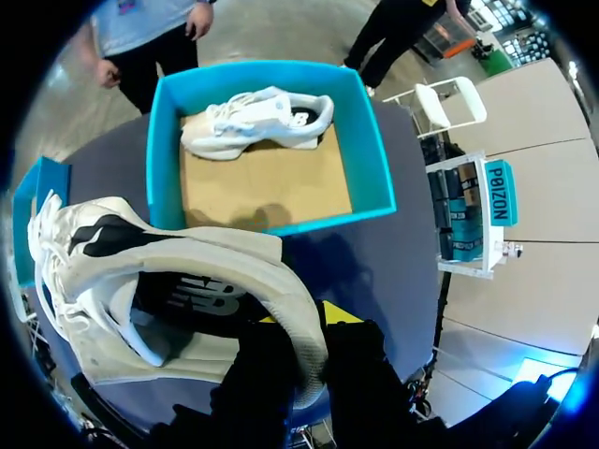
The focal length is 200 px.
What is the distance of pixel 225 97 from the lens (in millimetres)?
298

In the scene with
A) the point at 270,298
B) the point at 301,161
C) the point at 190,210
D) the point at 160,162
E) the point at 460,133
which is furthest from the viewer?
the point at 460,133

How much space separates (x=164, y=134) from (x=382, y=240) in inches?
20.55

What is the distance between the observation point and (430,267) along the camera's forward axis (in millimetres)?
546

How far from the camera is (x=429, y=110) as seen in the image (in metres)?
1.088

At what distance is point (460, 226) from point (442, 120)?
861mm

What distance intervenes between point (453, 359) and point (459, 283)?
0.921 metres

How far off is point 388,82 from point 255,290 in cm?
231.2

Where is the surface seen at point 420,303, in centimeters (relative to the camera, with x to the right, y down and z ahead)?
(34.8, 23.7, 53.6)

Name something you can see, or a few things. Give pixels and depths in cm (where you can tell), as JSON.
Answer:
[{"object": "shoe", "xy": [177, 271]}, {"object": "box", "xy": [369, 150], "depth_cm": 33.6}]

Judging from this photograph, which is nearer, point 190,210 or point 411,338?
point 190,210

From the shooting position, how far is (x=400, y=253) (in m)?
0.497

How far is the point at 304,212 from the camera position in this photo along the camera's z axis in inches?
15.81

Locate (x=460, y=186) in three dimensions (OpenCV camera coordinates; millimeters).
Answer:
(1013, -299, 1055)

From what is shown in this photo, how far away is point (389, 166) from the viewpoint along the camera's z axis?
0.488m

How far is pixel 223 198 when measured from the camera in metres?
0.348

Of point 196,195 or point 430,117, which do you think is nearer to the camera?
point 196,195

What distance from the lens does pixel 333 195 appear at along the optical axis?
0.424 metres
